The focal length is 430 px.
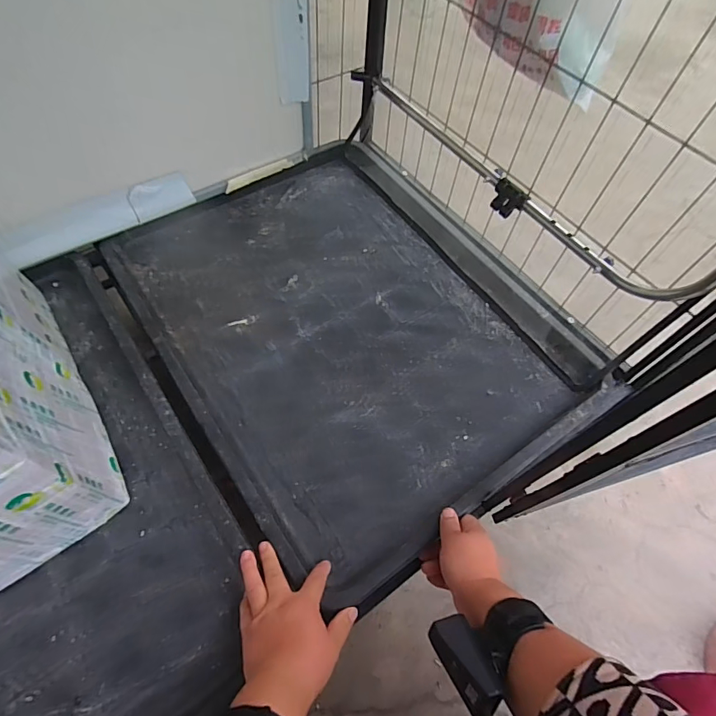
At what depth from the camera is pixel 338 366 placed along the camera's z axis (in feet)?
2.068

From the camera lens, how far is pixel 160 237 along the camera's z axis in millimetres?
741

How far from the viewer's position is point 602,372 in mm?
615

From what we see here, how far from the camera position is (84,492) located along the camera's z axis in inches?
17.12

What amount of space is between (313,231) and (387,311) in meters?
0.212

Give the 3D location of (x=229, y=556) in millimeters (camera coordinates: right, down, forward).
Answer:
(-149, 230, 494)

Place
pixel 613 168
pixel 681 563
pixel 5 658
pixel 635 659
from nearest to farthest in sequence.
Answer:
pixel 5 658
pixel 613 168
pixel 635 659
pixel 681 563

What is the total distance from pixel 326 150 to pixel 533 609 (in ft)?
2.681

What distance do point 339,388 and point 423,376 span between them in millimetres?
124

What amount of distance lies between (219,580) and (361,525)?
172 millimetres

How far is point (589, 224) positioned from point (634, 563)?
1.715 feet

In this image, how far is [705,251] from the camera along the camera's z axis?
19.00 inches

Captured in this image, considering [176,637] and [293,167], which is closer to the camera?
[176,637]

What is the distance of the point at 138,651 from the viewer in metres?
0.444

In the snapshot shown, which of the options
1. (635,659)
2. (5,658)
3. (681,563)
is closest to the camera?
(5,658)

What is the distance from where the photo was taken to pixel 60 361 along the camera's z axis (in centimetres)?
53.8

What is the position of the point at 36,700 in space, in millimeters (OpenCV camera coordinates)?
(-319, 340, 418)

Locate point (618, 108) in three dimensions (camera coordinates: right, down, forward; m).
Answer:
(0.291, -0.277, 0.491)

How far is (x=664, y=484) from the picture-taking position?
28.50 inches

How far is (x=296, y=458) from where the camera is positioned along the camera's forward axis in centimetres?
55.7

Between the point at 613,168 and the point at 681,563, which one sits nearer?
the point at 613,168

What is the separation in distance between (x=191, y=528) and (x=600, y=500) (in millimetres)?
635

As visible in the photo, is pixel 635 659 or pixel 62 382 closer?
pixel 62 382
